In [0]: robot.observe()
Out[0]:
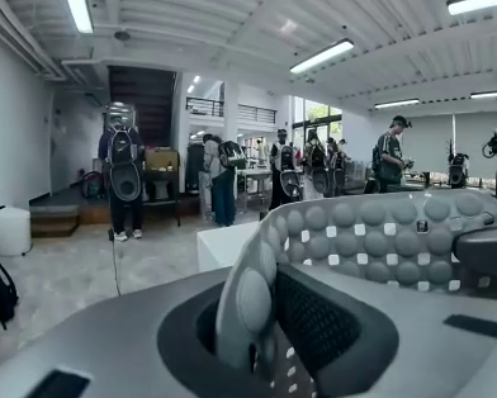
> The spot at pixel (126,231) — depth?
Its depth is about 2.5 m.
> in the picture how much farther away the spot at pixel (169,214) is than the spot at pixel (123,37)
1.9 m behind.
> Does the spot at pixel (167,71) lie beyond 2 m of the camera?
Yes.
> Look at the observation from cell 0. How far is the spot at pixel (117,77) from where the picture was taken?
2.8 m from the camera.
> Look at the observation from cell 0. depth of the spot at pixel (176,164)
Approximately 3.2 m.
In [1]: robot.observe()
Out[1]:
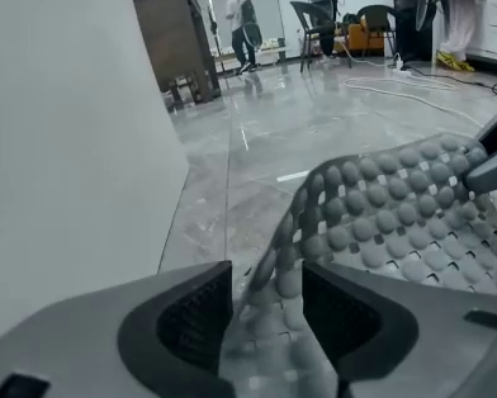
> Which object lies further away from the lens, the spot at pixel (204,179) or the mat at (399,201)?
I'd go with the spot at pixel (204,179).
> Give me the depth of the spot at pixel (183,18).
Maybe 0.7 m.
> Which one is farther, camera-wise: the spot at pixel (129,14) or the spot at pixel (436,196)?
That would be the spot at pixel (129,14).
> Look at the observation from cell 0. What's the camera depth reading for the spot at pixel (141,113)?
Approximately 3.5 m.
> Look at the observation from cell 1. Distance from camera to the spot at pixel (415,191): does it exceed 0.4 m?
No.
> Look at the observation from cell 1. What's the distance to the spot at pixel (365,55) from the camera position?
Its depth is about 2.2 m.
